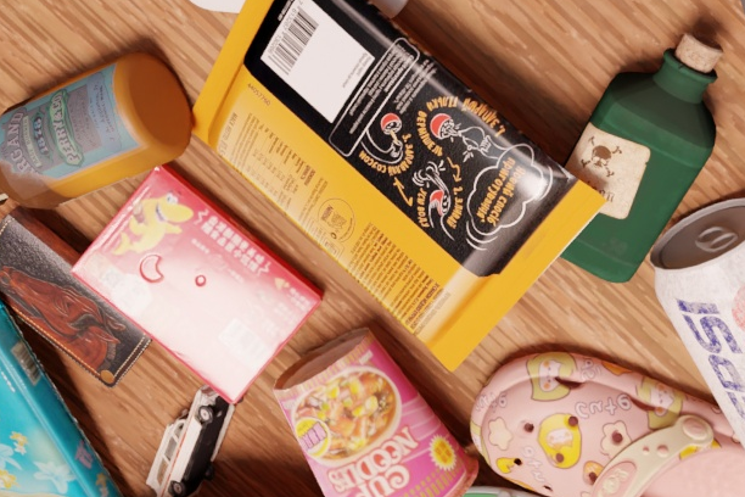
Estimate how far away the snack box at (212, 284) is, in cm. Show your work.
Edge pixels: (115, 215), (279, 351)
Real span ≈ 13.3 cm
Apparent span = √((279 − 115)² + (351 − 215)²) = 213 px
Focal length ≈ 1120 px
Distance from the camera = focal length × real span / apparent span = 1120 × 13.3 / 213 = 69.9 cm
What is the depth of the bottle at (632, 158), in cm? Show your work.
Edge pixels: (706, 42), (576, 266)
Real span ≈ 13.5 cm
Apparent span = √((706 − 576)² + (266 − 42)²) = 259 px
Distance from the camera = focal length × real span / apparent span = 1120 × 13.5 / 259 = 58.4 cm
